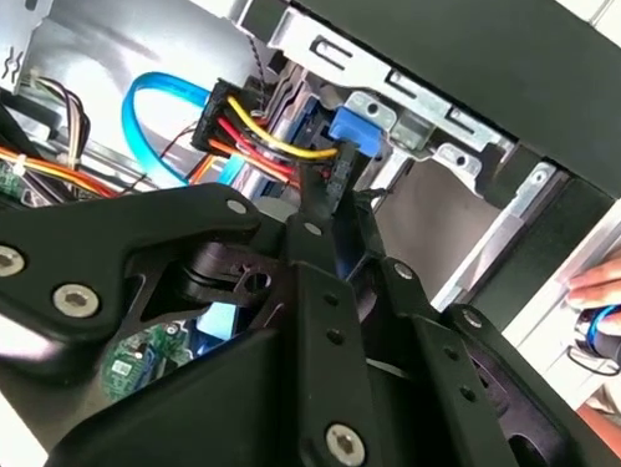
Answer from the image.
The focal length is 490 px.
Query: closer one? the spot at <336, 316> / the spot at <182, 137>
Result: spot at <336, 316>
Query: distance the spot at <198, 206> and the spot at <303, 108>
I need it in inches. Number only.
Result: 3.2
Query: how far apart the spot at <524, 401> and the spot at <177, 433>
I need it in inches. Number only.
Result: 2.9
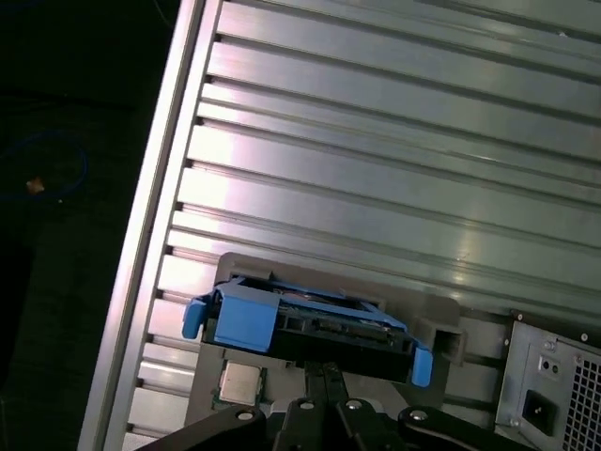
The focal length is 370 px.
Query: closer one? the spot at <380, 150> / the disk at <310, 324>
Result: disk at <310, 324>
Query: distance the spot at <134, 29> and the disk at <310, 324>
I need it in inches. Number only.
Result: 51.1
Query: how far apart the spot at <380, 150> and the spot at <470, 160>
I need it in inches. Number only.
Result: 3.3
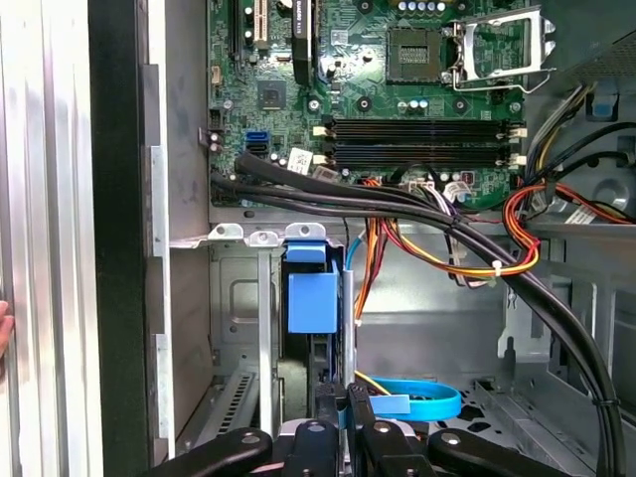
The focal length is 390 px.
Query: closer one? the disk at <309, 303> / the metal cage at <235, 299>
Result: disk
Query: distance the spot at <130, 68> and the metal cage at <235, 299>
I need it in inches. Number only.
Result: 8.4
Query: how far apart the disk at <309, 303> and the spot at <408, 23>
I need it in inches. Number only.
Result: 9.7
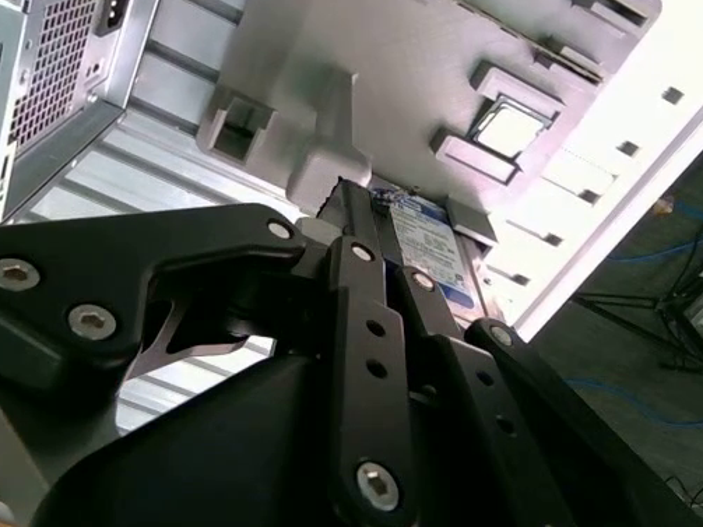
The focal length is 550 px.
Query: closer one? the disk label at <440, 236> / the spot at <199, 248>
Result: spot at <199, 248>
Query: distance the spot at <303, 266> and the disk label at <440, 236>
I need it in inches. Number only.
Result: 9.2
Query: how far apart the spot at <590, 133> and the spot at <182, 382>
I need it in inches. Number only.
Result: 15.0
